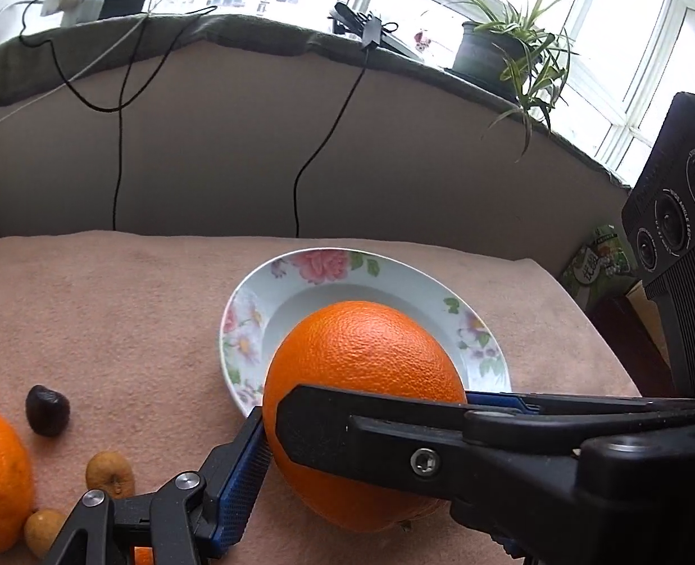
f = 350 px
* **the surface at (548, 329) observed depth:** 32.3 cm
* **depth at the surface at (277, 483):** 14.5 cm
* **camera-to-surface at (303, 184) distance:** 42.8 cm
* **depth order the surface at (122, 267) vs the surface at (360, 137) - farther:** the surface at (360, 137)
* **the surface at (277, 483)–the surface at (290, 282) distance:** 12.8 cm
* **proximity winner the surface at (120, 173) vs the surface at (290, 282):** the surface at (290, 282)
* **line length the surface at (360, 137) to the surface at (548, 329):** 31.9 cm
